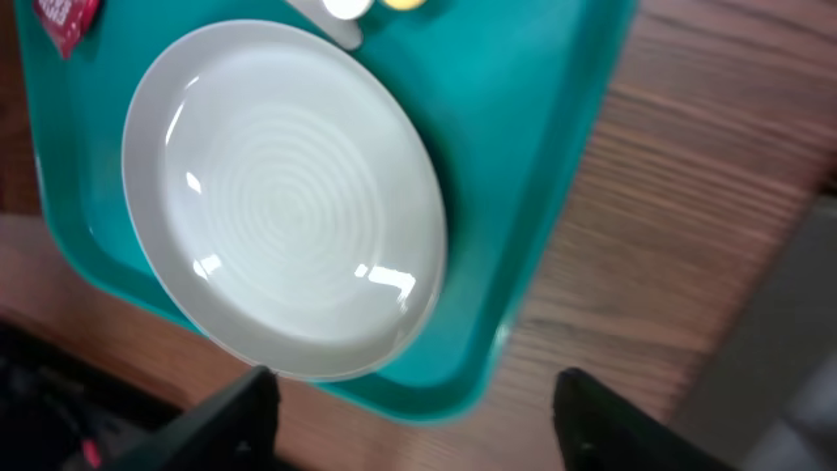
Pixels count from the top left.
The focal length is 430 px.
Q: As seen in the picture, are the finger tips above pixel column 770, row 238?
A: No
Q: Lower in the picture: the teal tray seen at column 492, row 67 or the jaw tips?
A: The jaw tips
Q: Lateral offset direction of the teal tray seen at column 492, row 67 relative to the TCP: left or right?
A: Right
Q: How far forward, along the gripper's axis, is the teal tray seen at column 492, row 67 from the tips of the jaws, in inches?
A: 4.7in
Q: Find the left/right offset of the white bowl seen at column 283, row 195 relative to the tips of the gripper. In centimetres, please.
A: Left: 7.2cm
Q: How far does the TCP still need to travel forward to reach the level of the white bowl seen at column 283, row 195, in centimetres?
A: 14.6cm
